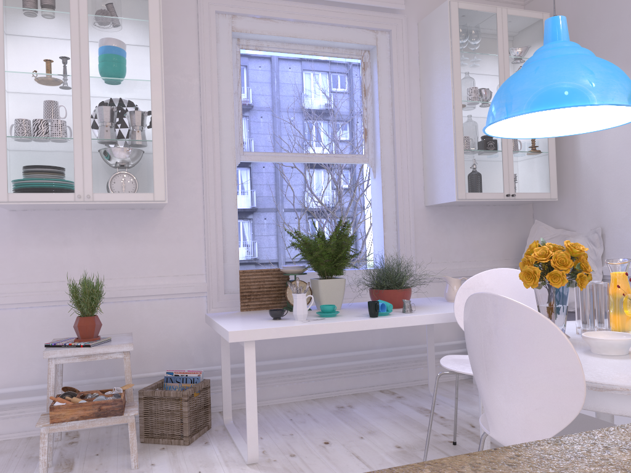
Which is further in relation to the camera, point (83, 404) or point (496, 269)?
point (496, 269)

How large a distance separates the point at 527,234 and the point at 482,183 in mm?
859

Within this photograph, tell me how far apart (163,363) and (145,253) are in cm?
66

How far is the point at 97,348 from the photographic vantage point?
2.61m

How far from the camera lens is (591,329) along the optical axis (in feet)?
6.14

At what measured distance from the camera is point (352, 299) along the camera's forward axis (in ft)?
12.0

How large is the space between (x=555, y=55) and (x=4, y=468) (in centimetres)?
293

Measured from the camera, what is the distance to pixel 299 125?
374 centimetres

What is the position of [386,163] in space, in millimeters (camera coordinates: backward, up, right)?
(-3830, 512, 499)

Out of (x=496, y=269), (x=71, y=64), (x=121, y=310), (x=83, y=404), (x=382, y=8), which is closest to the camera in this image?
(x=83, y=404)

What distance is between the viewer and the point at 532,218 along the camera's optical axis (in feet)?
13.7

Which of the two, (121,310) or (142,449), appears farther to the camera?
(121,310)

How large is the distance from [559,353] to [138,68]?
8.19 feet

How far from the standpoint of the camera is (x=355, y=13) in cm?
374

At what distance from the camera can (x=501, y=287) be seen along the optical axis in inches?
101

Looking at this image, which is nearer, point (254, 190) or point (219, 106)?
point (219, 106)

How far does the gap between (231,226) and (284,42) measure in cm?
132

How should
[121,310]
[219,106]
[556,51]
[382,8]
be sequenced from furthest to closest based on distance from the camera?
[382,8], [219,106], [121,310], [556,51]

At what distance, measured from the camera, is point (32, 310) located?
3.04 m

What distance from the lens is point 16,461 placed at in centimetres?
261

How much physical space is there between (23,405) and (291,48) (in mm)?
2738

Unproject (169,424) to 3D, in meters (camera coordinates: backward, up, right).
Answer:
(-2.77, -0.95, -0.74)

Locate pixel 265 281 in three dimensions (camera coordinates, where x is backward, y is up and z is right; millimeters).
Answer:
(-3169, -259, -291)
